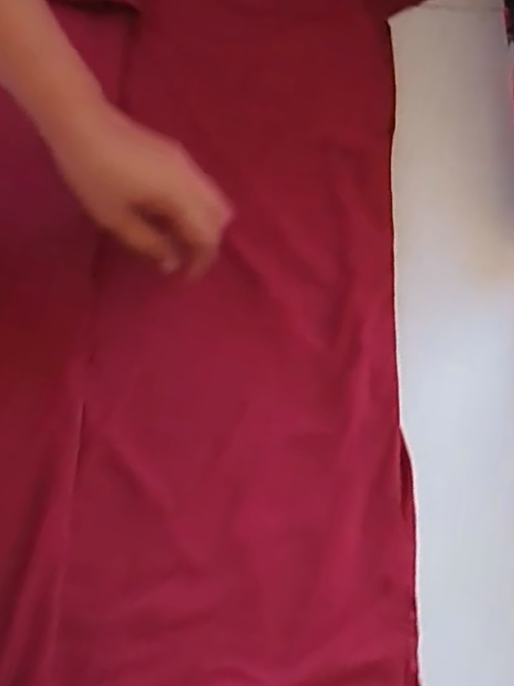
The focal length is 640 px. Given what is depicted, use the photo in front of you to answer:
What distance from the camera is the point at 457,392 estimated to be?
0.537m

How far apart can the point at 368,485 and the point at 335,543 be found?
44mm

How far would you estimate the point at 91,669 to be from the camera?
0.479m

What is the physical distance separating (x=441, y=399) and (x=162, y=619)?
0.261 meters

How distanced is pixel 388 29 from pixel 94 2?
0.261m

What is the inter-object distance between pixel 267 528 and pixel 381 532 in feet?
0.255

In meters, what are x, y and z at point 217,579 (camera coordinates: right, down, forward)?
(-0.024, 0.149, 0.476)

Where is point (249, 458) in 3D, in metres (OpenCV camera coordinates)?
(-0.004, 0.075, 0.486)

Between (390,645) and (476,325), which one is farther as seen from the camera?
(476,325)

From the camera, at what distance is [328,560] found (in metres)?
0.473

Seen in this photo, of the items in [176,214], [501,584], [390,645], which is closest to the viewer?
[176,214]

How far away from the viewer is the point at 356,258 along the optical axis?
0.503 m

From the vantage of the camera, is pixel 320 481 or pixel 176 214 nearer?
pixel 176 214

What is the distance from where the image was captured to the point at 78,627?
0.485 meters

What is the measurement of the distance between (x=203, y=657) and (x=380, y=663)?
11.6 cm

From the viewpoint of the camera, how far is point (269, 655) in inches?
18.68

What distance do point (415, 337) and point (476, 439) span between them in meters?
0.096

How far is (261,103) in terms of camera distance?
1.681 ft

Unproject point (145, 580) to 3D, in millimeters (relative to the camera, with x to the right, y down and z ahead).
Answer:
(-74, 151, 484)

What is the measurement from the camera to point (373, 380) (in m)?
0.493

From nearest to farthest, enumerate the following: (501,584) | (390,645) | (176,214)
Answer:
(176,214), (390,645), (501,584)

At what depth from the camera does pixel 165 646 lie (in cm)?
47.8

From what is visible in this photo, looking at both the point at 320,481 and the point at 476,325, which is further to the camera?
the point at 476,325
